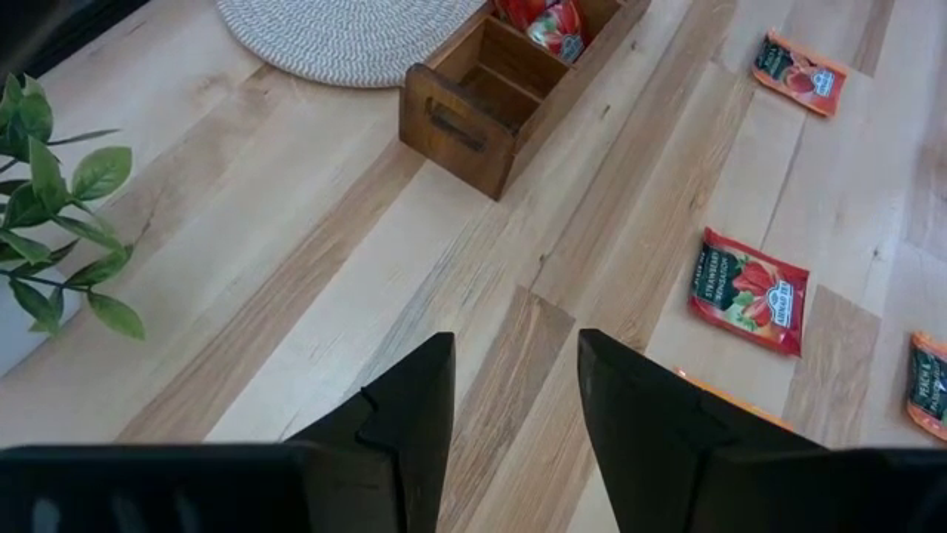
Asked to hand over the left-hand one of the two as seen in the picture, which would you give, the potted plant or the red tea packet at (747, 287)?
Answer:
The potted plant.
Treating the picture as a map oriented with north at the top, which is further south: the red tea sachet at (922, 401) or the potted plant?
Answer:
The red tea sachet.
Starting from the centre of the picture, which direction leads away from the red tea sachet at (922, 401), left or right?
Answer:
Left.
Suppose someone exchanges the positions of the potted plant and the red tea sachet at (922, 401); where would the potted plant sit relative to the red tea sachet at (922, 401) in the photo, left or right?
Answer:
Right.
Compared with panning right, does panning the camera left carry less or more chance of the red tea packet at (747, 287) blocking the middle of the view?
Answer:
Less.
